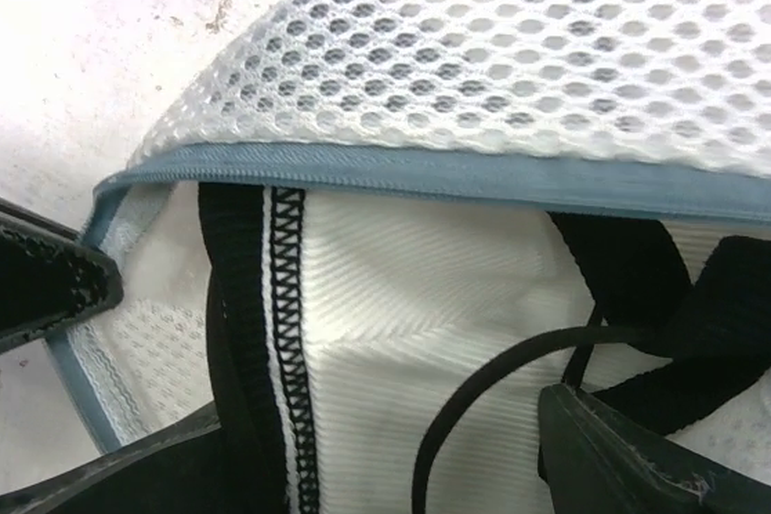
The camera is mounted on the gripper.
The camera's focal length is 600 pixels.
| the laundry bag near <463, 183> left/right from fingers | right: 0.4 inches |
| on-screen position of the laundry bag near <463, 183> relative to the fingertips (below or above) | above |
